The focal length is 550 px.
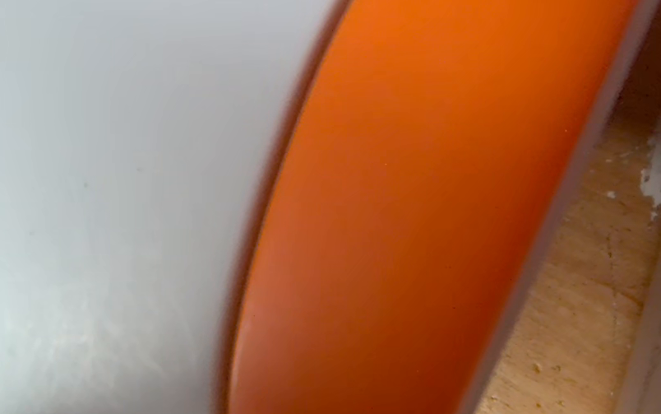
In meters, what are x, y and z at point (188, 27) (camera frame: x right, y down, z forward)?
(-0.018, -0.021, 0.066)

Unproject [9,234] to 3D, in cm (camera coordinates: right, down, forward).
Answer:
(-5.1, 0.4, 7.9)

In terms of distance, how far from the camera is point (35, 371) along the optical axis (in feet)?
0.270

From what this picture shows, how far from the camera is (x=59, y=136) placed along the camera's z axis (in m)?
0.074

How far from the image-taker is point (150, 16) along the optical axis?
0.221 ft

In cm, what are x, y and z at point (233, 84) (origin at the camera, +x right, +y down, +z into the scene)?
(-1.2, -1.4, 6.6)

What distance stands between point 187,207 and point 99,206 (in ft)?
0.048

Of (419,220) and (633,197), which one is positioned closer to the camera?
(419,220)

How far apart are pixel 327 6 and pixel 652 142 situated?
0.557ft

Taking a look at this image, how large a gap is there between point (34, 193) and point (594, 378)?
195 mm

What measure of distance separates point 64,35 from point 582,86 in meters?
0.064

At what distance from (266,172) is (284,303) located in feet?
0.051

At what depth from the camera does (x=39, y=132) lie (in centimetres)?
7.5

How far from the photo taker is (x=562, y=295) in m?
0.212

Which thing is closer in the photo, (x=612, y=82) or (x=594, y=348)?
(x=612, y=82)

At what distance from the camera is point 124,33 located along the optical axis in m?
0.069

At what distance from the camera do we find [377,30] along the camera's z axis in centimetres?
6.3

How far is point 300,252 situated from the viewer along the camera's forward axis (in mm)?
69

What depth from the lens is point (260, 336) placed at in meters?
0.072

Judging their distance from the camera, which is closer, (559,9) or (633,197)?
(559,9)
